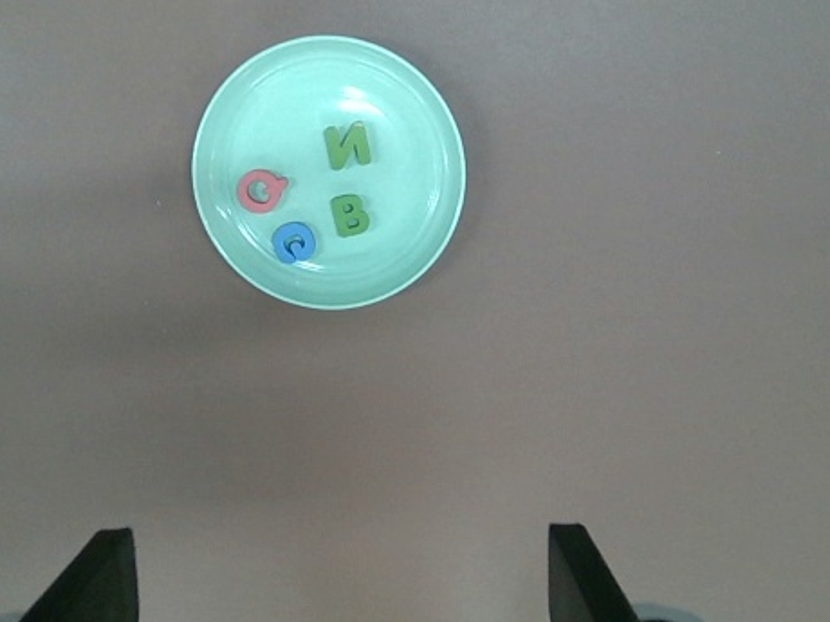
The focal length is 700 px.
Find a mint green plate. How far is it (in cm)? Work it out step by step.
Position in the image: (341, 137)
Opposite edges: (199, 129), (459, 216)
Apparent size = sqrt((459 - 199)**2 + (216 - 129)**2) = 274 px
True size ~ 19.8 cm
Distance from the camera = focal length * true size / apparent size = 700 * 19.8 / 274 = 50.6 cm
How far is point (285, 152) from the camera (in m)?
0.520
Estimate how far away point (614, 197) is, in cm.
53.1
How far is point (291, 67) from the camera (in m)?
0.499
